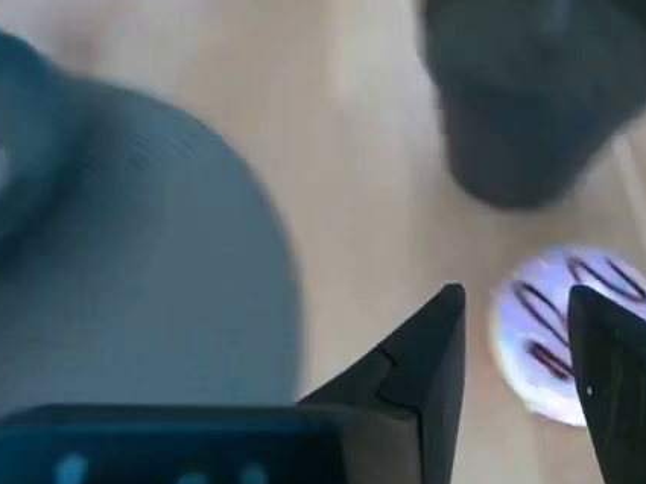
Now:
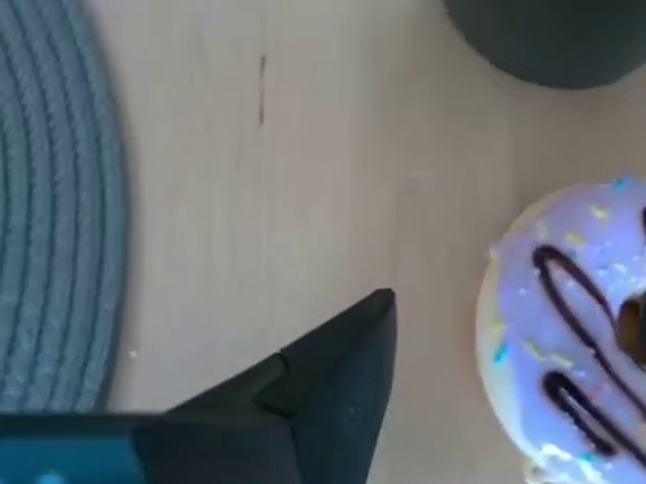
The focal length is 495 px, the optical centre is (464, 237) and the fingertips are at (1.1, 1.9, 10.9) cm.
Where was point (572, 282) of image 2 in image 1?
[537, 299]
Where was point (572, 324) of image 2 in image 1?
[539, 319]
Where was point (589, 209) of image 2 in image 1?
[541, 263]
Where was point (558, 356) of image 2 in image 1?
[533, 333]
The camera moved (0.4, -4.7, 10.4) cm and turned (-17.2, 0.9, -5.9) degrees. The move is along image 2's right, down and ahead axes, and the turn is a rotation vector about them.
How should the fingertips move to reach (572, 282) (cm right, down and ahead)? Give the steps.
Same point in image 1: (537, 299)
Lens distortion: small
Without the rotation = (537, 299) rotated by (17.2, -0.9, 5.9) degrees = (530, 156)
Shift in y = 156 - 282 = -126 px
Pixels from centre = 156 - 237 = -81 px
Depth = (focal length * move down - pixels from centre * move ahead) / shift = (495 * (-4.7) - (-81) * 10.4) / (-126) = (-2326.5 - (-842.4)) / (-126) = -1484.1 / (-126) = 11.8 cm
Right of the camera = (x - centre x) * depth / focal length = (572 - 464) * 11.8 / 495 = 2.6 cm
Down from the camera = (y - centre y) * depth / focal length = (282 - 237) * 11.8 / 495 = 1.1 cm
From the fingertips = (right, down, depth) - fingertips = (2.6, 1.1, 11.8) - (1.1, 1.9, 10.9) = (1.5, -0.8, 0.9) cm
Between the fingers? maybe
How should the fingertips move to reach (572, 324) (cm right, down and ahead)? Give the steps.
Same point in image 1: (539, 319)
Lens distortion: small
Without the rotation = (539, 319) rotated by (17.2, -0.9, 5.9) degrees = (529, 176)
Shift in y = 176 - 324 = -148 px
Pixels from centre = 176 - 237 = -61 px
Depth = (focal length * move down - pixels from centre * move ahead) / shift = (495 * (-4.7) - (-61) * 10.4) / (-148) = (-2326.5 - (-634.4)) / (-148) = -1692.1 / (-148) = 11.4 cm
Right of the camera = (x - centre x) * depth / focal length = (572 - 464) * 11.4 / 495 = 2.5 cm
Down from the camera = (y - centre y) * depth / focal length = (324 - 237) * 11.4 / 495 = 2.0 cm
From the fingertips = (right, down, depth) - fingertips = (2.5, 2.0, 11.4) - (1.1, 1.9, 10.9) = (1.4, 0.1, 0.5) cm
Between the fingers? yes
